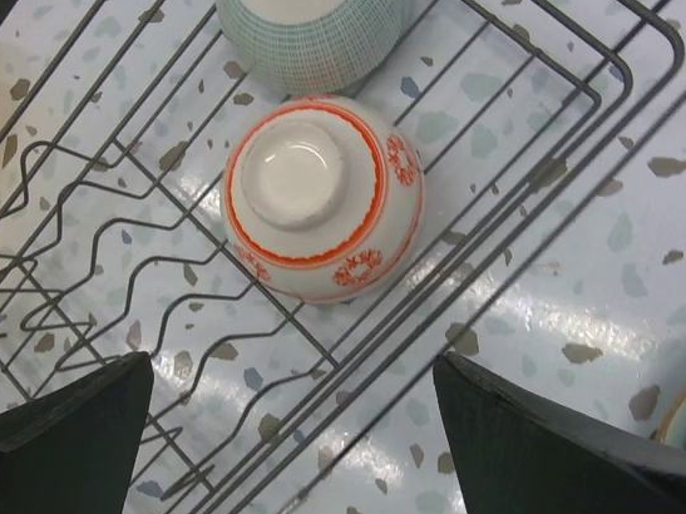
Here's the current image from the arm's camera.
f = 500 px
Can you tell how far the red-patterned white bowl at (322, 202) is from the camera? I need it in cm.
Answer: The distance between the lens and the red-patterned white bowl at (322, 202) is 21.8 cm.
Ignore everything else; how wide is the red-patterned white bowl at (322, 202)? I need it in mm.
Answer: Edge to edge, the red-patterned white bowl at (322, 202) spans 101 mm.
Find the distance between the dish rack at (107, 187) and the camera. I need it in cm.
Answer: From the viewpoint of this photo, the dish rack at (107, 187) is 34.1 cm away.
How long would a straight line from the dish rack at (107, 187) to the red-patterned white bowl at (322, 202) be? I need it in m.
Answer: The distance separating the dish rack at (107, 187) and the red-patterned white bowl at (322, 202) is roughly 0.191 m.
